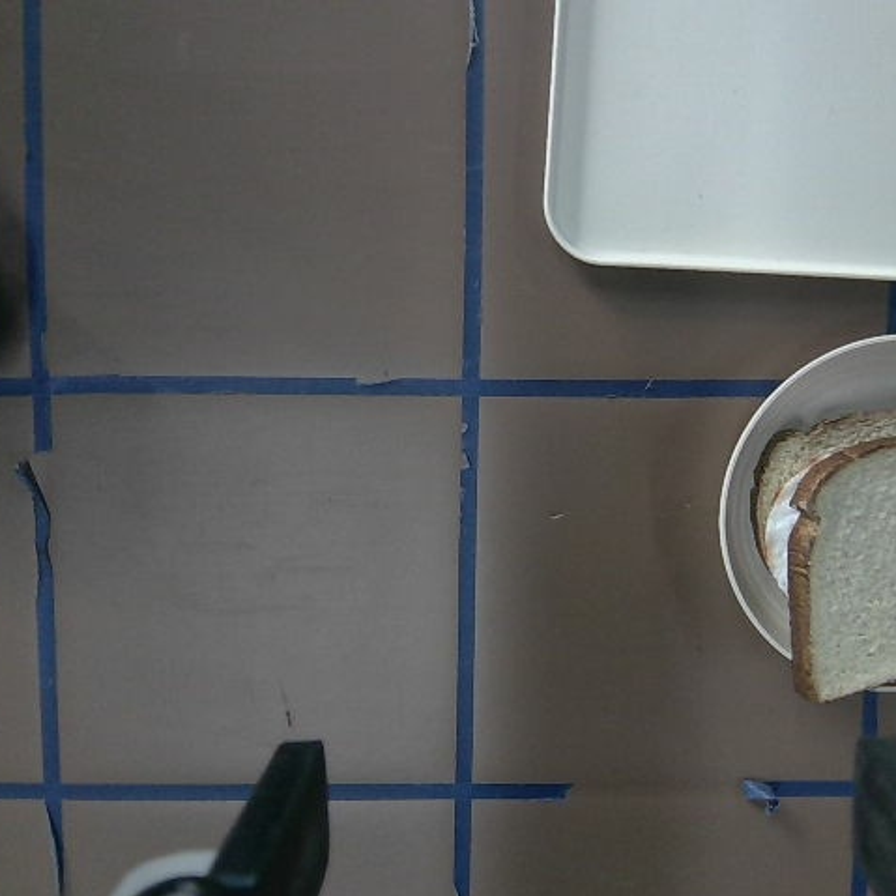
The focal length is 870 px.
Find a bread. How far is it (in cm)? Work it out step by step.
Location: (881, 534)
Endpoints: (871, 441), (887, 682)
Apparent size = √((887 - 871)² + (682 - 441)²) = 242 px
Real size ≈ 13.1 cm
Distance = focal length × real size / apparent size = 870 × 13.1 / 242 = 47.1 cm
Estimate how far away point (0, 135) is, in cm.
44.0
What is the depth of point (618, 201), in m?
0.458
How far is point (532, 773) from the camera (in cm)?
49.9
